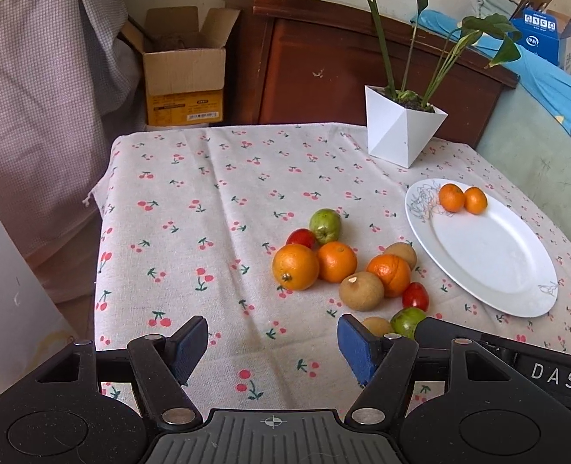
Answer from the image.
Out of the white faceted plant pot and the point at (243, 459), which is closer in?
the point at (243, 459)
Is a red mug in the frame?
no
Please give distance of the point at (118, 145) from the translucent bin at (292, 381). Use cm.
I don't see any translucent bin in this image.
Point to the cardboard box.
(185, 75)
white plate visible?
yes
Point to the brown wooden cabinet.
(317, 71)
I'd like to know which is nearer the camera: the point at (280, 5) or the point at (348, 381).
the point at (348, 381)
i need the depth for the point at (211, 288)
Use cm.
about 20.4cm
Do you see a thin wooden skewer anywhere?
no
